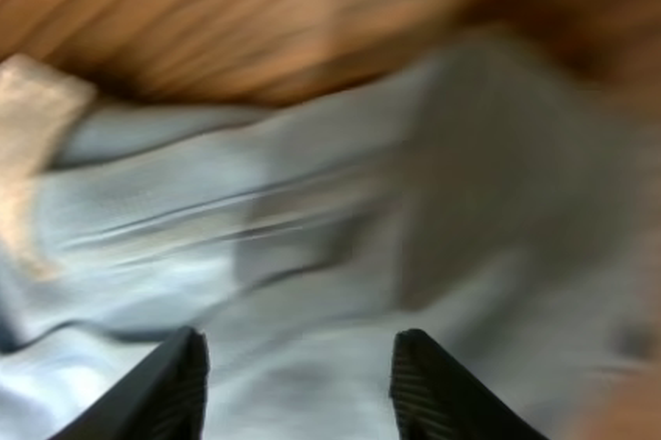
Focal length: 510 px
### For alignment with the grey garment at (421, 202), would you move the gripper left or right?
right

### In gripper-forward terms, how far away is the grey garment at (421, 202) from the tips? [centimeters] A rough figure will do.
3 centimeters

